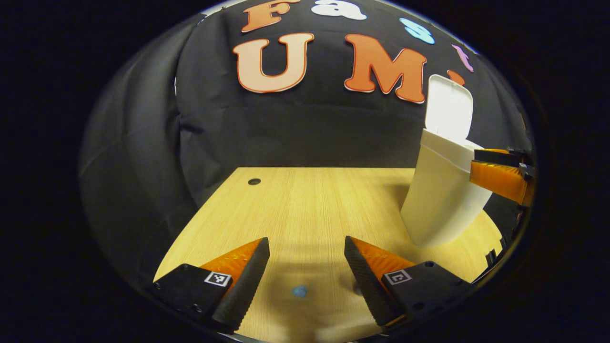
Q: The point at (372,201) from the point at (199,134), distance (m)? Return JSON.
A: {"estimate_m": 0.730}
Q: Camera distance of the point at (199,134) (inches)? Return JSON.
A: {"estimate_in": 20.0}
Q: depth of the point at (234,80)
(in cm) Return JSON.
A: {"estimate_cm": 43.5}
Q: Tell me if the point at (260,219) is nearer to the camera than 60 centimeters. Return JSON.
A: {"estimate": true}
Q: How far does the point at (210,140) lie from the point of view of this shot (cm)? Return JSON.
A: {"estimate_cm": 54.0}
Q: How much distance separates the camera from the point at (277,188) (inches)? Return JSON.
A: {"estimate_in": 21.3}
